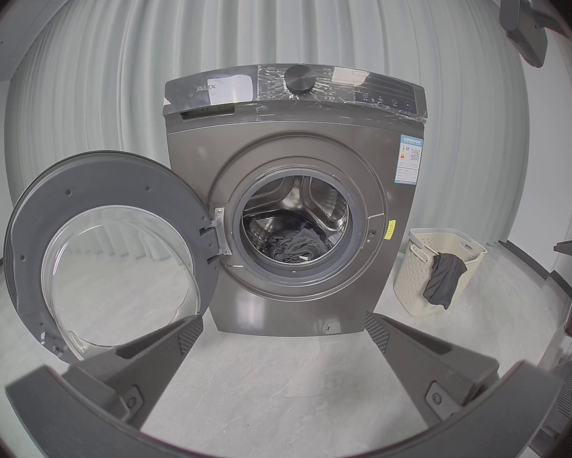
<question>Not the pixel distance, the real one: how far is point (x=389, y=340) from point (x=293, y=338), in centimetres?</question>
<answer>66.1 cm.</answer>
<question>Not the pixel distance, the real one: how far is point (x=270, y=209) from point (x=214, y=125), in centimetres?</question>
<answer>42.7 cm.</answer>
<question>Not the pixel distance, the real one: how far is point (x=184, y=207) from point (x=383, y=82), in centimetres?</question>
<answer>47.6 cm.</answer>
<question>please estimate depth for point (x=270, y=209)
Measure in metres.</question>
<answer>0.703 m.</answer>
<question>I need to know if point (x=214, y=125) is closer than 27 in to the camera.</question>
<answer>Yes.</answer>
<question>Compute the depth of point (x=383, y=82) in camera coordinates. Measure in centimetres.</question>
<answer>26.3 cm.</answer>
